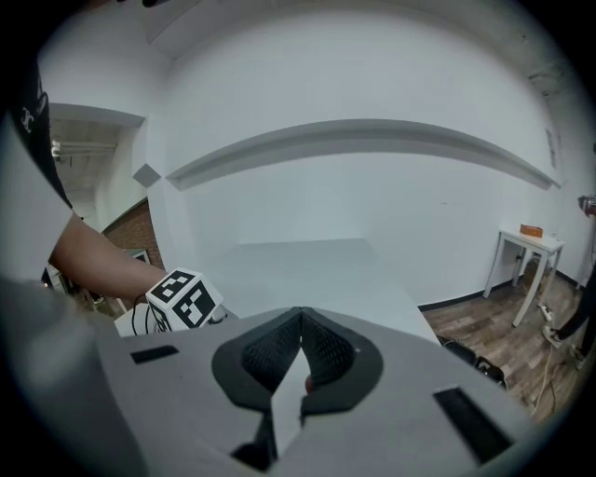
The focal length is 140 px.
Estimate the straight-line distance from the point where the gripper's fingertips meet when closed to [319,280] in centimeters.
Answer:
44.2

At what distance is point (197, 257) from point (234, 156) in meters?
1.127

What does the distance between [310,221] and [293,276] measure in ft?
1.719

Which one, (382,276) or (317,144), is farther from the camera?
(317,144)

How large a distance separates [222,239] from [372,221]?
127.7 cm

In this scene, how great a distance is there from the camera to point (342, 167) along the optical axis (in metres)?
0.864

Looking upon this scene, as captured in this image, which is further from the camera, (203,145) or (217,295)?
(203,145)

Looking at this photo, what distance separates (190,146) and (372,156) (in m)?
1.402

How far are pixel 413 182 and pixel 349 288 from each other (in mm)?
916

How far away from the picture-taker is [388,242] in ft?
3.104

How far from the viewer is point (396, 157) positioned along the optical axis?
2.527ft

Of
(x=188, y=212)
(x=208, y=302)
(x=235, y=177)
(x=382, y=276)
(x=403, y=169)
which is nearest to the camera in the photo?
(x=208, y=302)

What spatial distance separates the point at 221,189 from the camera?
3.526 feet

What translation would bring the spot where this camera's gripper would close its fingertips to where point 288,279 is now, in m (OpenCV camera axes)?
(-0.041, 0.109, 0.465)

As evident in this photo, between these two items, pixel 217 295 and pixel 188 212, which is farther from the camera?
pixel 188 212

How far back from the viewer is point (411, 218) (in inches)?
34.07

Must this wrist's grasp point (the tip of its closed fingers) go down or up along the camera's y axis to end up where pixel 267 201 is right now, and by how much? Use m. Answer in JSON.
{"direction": "up", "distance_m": 0.343}

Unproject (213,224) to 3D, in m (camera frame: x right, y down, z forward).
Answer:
(-0.801, -0.149, 1.187)

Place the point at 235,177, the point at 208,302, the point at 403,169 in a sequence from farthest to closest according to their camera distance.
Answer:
1. the point at 235,177
2. the point at 403,169
3. the point at 208,302

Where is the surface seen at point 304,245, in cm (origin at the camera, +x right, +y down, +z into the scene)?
(3.5, 3.8, 96.0)

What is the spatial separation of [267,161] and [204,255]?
1143 mm

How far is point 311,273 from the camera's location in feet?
1.950

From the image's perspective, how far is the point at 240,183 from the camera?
1027 millimetres

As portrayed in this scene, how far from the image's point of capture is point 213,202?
1.123 metres

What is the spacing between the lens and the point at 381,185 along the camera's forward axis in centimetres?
84.8

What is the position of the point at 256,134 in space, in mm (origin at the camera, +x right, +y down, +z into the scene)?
(-277, -675, 756)

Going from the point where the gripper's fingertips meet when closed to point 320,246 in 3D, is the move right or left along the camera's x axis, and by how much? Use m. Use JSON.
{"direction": "right", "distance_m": 0.144}
